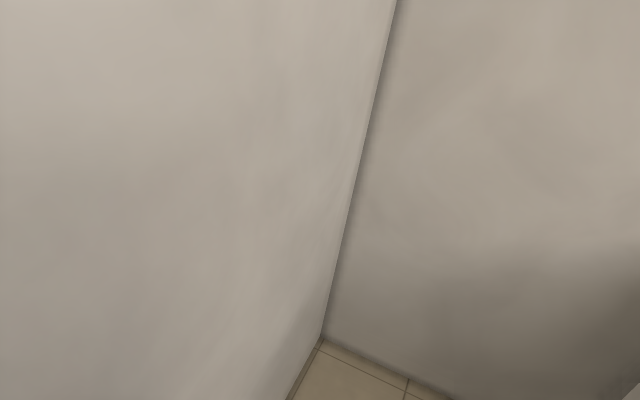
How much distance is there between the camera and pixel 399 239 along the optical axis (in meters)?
1.24

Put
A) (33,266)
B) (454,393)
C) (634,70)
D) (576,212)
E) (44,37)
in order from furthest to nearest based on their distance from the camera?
(454,393) → (576,212) → (634,70) → (33,266) → (44,37)

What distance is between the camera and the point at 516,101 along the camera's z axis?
92.6cm

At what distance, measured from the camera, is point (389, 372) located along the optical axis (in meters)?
1.52

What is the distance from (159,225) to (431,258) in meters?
0.98

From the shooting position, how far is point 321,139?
0.77 metres

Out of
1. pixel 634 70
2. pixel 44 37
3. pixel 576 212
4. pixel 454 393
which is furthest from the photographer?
pixel 454 393

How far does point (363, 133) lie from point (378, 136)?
0.163 feet

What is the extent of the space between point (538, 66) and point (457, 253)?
0.55m

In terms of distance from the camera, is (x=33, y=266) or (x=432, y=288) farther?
(x=432, y=288)

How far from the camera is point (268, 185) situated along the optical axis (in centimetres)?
60.4

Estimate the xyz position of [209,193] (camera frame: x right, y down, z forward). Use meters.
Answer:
(-0.128, -0.008, 0.455)

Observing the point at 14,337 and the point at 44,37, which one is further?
the point at 14,337

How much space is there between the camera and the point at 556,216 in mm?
1010

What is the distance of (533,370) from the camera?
126.2 centimetres

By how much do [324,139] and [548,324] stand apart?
90.9 cm

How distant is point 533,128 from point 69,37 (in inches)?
37.89

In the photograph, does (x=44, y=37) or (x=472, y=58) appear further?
(x=472, y=58)

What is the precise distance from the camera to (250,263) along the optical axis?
0.65 m

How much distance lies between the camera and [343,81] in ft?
2.52

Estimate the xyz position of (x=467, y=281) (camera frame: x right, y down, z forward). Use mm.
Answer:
(452, 250, 1208)

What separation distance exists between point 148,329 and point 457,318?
43.06 inches

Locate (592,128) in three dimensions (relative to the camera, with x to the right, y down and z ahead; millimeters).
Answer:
(615, -161, 889)
